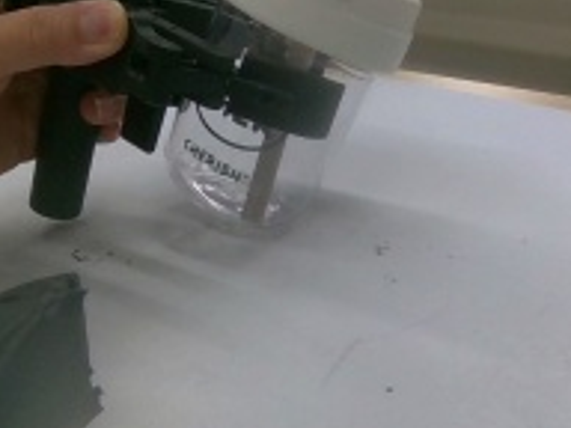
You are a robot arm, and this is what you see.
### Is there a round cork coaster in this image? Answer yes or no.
no

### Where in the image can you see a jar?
(260, 161)

